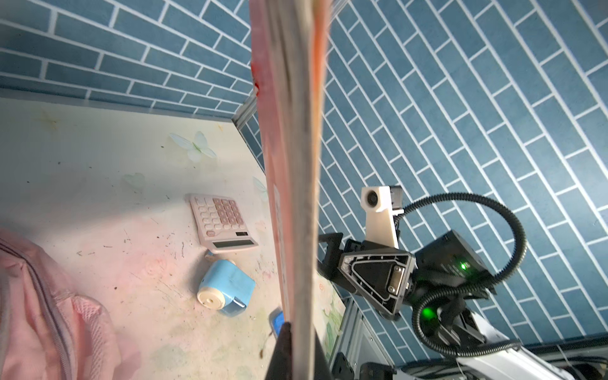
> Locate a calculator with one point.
[223, 223]
